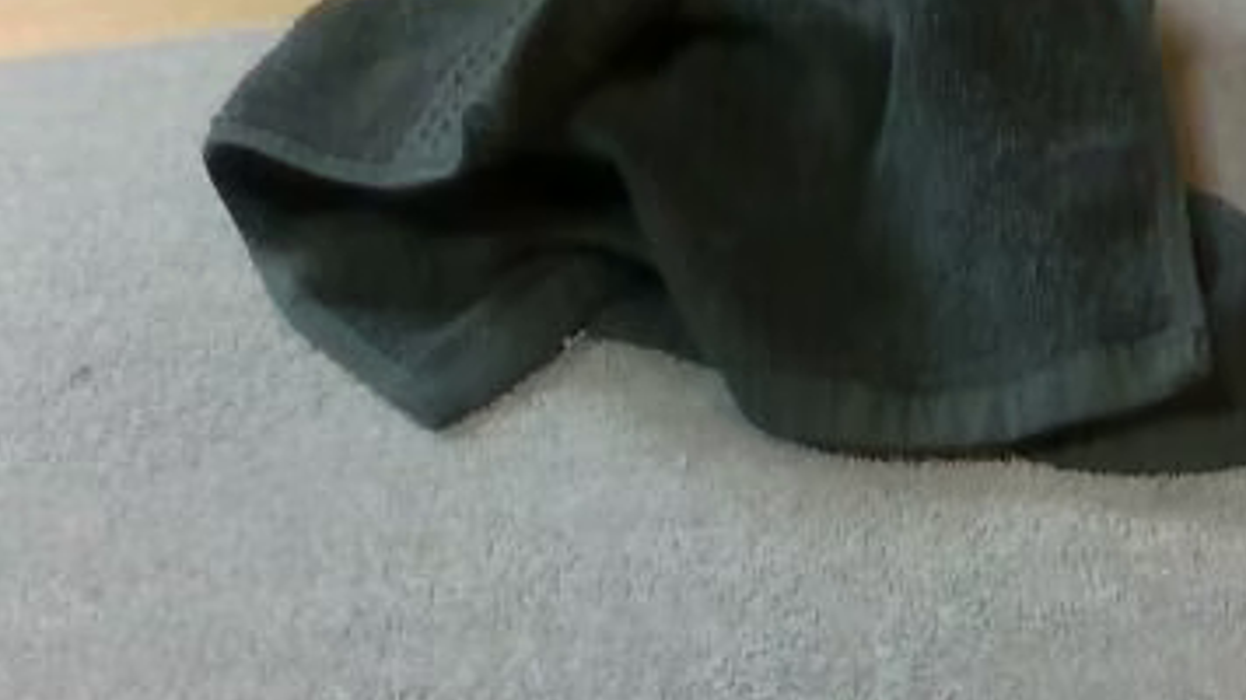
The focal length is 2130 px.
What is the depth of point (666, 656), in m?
0.454
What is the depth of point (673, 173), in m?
0.517
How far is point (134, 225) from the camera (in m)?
0.569
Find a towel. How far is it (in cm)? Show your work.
Location: (824, 124)
Edge pixels: (211, 131), (1170, 131)
Span in pixels = 1170 - 211 = 959 px
Real span ≈ 23.2 cm
Distance from the camera = focal length × real span / span in pixels = 2130 × 23.2 / 959 = 51.5 cm
